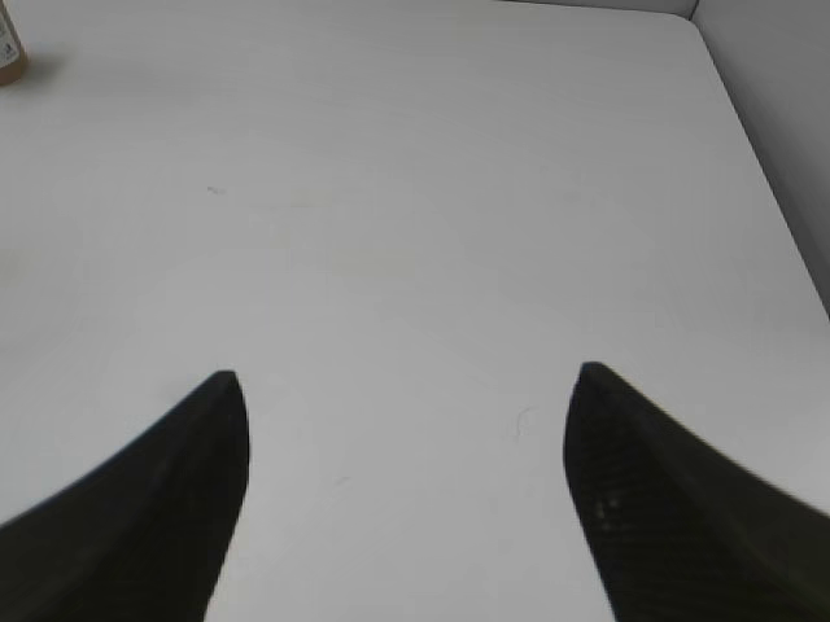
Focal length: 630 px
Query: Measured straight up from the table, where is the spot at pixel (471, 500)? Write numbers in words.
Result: zero centimetres
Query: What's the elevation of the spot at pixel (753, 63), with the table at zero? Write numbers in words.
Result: two centimetres
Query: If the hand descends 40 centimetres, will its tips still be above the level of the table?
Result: no
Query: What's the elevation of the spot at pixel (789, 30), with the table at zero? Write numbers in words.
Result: six centimetres
